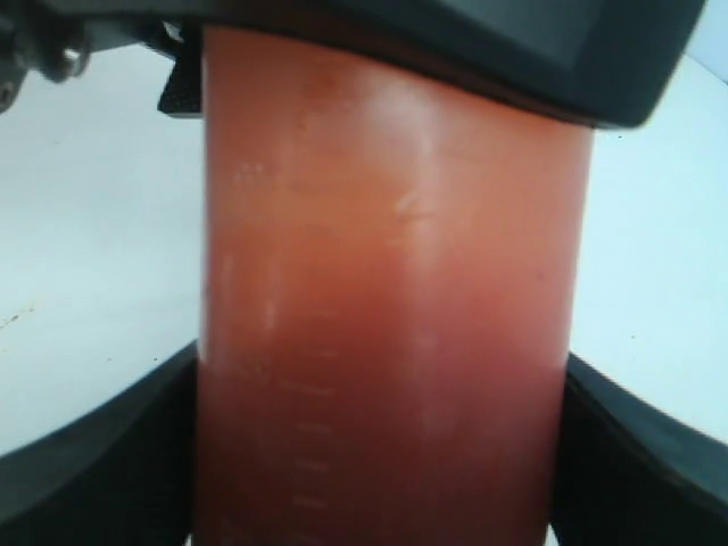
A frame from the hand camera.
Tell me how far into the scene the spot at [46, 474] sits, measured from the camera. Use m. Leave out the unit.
0.065
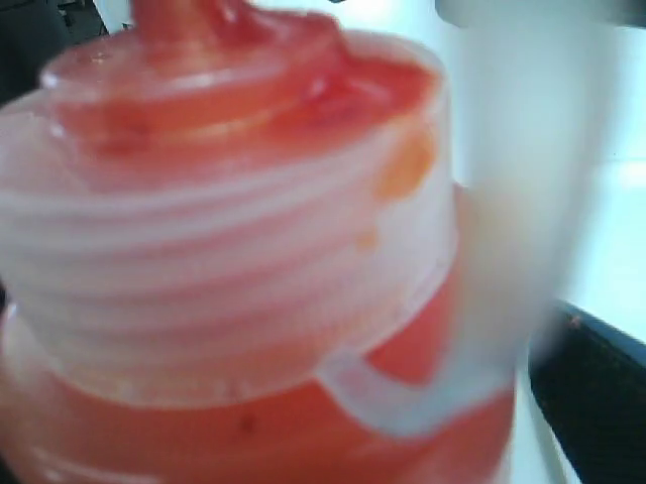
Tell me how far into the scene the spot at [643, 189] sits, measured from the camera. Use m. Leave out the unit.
0.306
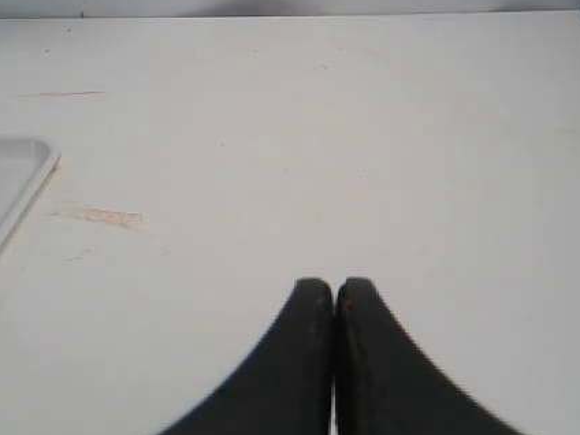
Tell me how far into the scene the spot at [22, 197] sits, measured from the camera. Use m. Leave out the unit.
0.469
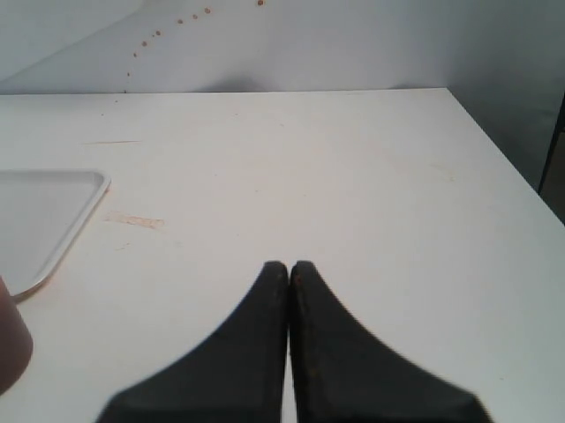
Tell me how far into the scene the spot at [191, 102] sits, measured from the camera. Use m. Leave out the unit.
0.723
